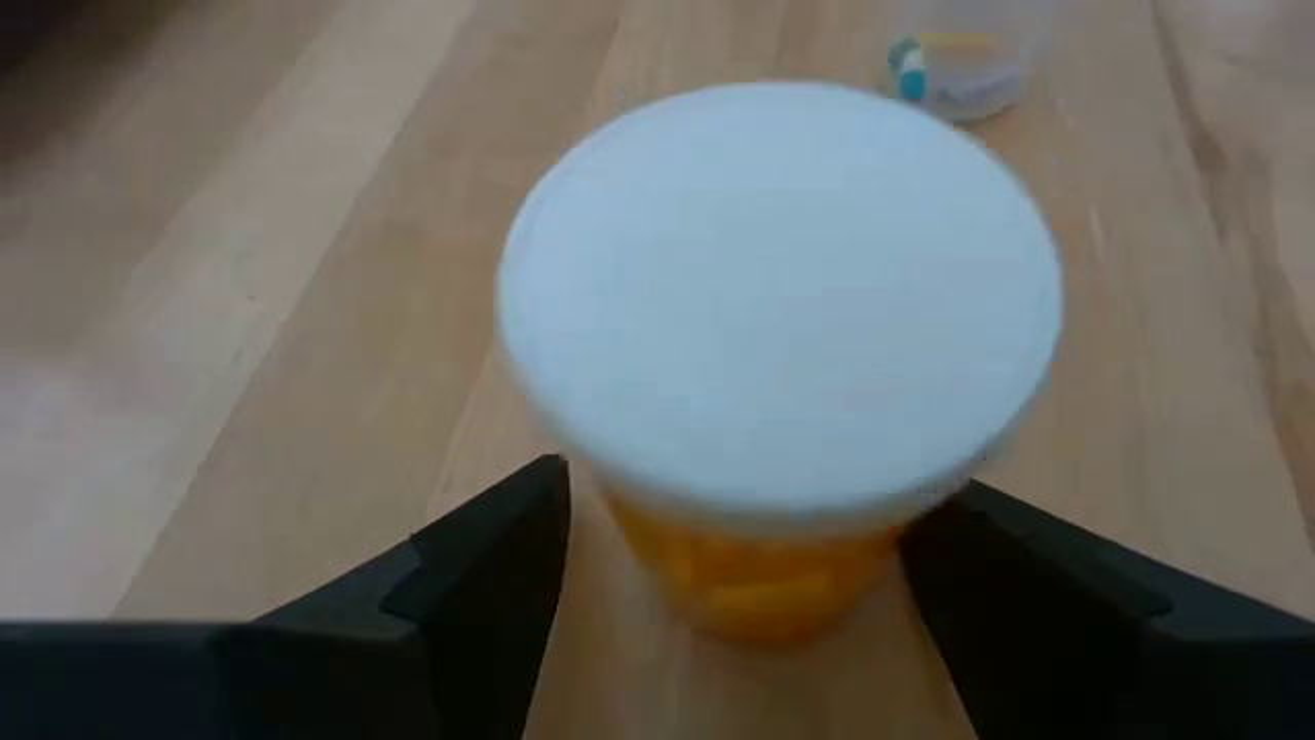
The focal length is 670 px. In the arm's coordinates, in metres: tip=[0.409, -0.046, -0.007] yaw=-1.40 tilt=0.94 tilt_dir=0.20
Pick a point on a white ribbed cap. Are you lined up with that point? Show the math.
White ribbed cap: pixel (783, 290)
Where the gripper would land, going straight down: (724, 494)
Gap right in the picture ≈ 0.003 m
Gap up in the picture ≈ -0.014 m (measured parallel to the ground, though from here the point appears above the landing spot)
Picture right, in the arm's axes = (cos(yaw), sin(yaw)) = (cos(-1.40), sin(-1.40)) = (0.170, -0.985)
Picture up, in the arm's axes = (-sin(yaw), cos(yaw)) = (0.985, 0.170)
Move = gap right × picture right + gap up × picture up = 0.003 × (0.170, -0.985) + (-0.014) × (0.985, 0.170) = (-0.013, -0.005) m
Goal = tip + move = (0.409, -0.046) + (-0.013, -0.005) = (0.396, -0.051) m
Distance to move = √((-0.013)² + (-0.005)²) = 0.014 m
Lined up (within 0.02 m)? 0.014 < 0.02, so yes
